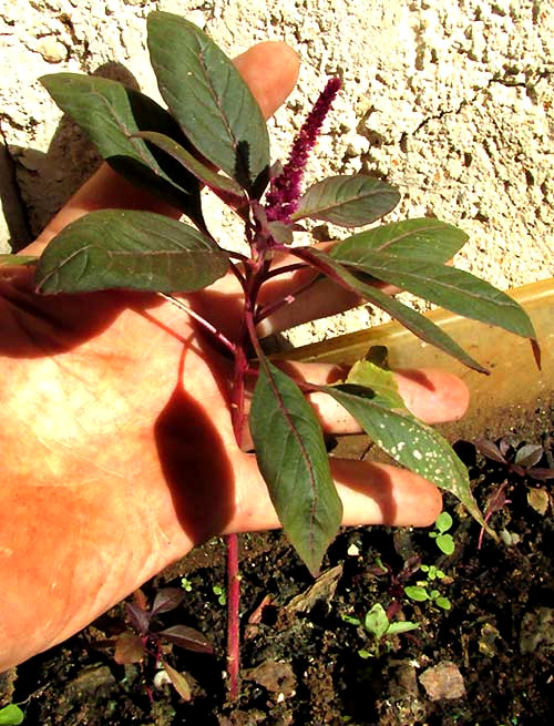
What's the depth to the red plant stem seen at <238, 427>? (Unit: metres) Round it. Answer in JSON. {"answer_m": 0.34}
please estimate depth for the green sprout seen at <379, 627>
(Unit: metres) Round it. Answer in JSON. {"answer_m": 0.40}
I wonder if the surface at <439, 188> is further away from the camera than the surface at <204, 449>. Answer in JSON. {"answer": true}
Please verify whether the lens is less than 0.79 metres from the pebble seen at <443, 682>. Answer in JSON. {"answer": true}
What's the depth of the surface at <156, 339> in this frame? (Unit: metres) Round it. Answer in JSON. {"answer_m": 0.37}
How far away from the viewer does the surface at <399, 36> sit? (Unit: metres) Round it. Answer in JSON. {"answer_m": 0.39}
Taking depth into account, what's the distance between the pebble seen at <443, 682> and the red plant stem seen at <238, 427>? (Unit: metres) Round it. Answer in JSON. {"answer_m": 0.11}
